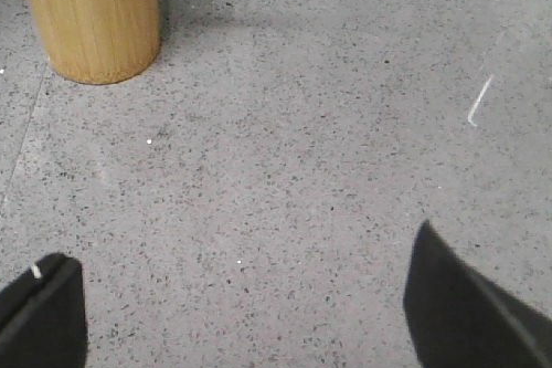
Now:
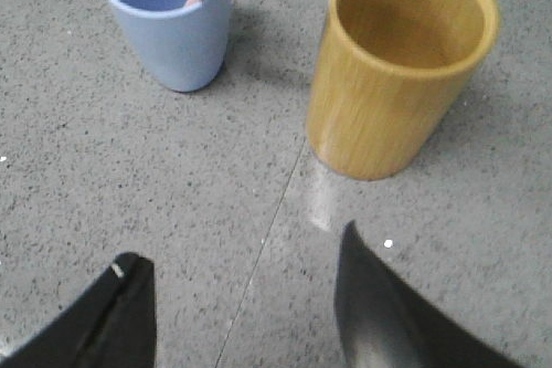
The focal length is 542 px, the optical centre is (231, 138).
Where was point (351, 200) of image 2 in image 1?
[103, 102]
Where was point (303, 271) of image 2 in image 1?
[62, 174]
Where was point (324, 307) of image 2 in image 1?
[93, 197]
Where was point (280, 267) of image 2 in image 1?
[38, 177]
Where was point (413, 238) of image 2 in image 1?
[168, 116]
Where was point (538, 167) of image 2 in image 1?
[264, 38]
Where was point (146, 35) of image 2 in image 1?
out of view
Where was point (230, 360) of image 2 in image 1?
out of view
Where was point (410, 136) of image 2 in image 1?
[121, 1]
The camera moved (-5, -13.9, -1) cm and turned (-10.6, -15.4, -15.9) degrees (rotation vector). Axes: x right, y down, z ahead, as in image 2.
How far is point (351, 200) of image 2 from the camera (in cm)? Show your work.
In image 1: (103, 102)
Lens distortion: small
With the camera's turn undone = (103, 102) rotated by (10.6, 15.4, 15.9) degrees = (277, -13)
Disparity in y = -13 − 200 = -213 px
Pixels from centre = -13 − 138 = -151 px
Depth = (focal length × move down − pixels from centre × move ahead) / disparity = (542 × (-13.9) − (-151) × (-1)) / (-213) = (-7533.8 − 151) / (-213) = -7684.8 / (-213) = 36.1 cm
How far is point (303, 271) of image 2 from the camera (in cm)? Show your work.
In image 1: (62, 174)
Lens distortion: small
With the camera's turn undone = (62, 174) rotated by (10.6, 15.4, 15.9) degrees = (221, 48)
Disparity in y = 48 − 271 = -223 px
Pixels from centre = 48 − 138 = -90 px
Depth = (focal length × move down − pixels from centre × move ahead) / disparity = (542 × (-13.9) − (-90) × (-1)) / (-223) = (-7533.8 − 90) / (-223) = -7623.8 / (-223) = 34.2 cm
